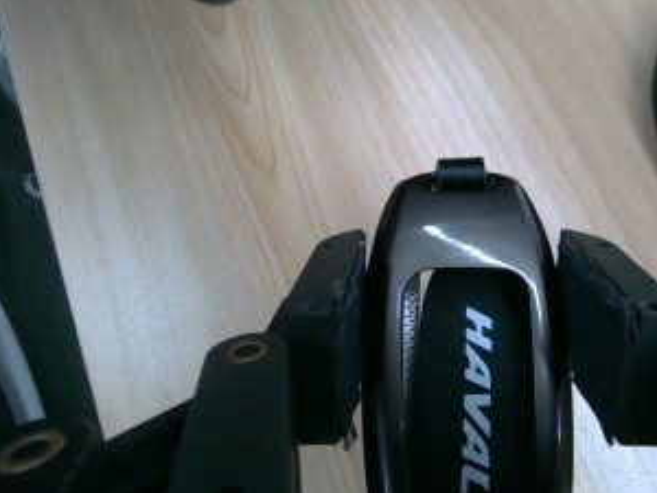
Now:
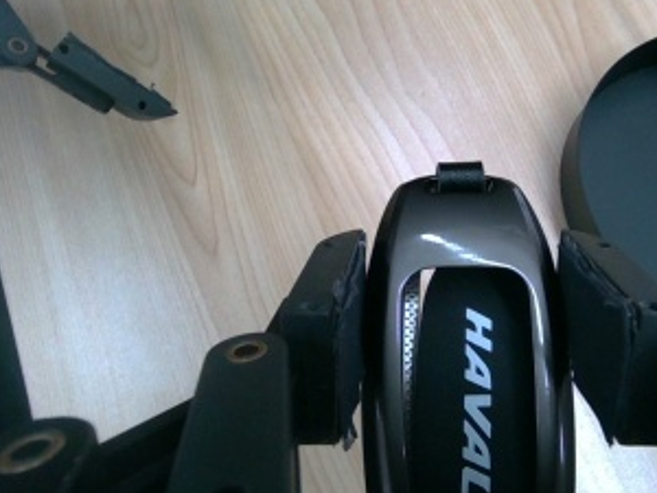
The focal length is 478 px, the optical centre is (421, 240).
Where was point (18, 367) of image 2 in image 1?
[63, 293]
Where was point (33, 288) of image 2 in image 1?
[77, 210]
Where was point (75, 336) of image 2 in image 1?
[123, 261]
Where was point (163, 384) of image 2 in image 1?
[219, 313]
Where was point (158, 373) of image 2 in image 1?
[214, 301]
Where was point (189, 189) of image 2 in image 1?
[243, 106]
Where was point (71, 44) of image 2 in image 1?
moved
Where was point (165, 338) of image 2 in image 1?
[220, 264]
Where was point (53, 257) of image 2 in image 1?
[97, 177]
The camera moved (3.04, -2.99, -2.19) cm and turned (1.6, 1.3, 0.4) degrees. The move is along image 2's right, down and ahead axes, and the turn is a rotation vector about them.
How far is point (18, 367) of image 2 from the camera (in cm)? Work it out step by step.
In image 1: (63, 293)
Lens distortion: small
Without the rotation = (63, 293) rotated by (-1.6, -1.3, -0.4) degrees = (45, 310)
Disparity in y = 310 − 367 = -57 px
Pixels from centre = 310 − 240 = 70 px
Depth = (focal length × move down − pixels from centre × move ahead) / disparity = (478 × (-2.99) − 70 × (-2.19)) / (-57) = (-1429.22 − (-153.3)) / (-57) = -1275.92 / (-57) = 22.4 cm
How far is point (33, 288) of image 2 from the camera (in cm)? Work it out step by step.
In image 1: (77, 210)
Lens distortion: small
Without the rotation = (77, 210) rotated by (-1.6, -1.3, -0.4) degrees = (61, 225)
Disparity in y = 225 − 288 = -63 px
Pixels from centre = 225 − 240 = -15 px
Depth = (focal length × move down − pixels from centre × move ahead) / disparity = (478 × (-2.99) − (-15) × (-2.19)) / (-63) = (-1429.22 − 32.85) / (-63) = -1462.07 / (-63) = 23.2 cm
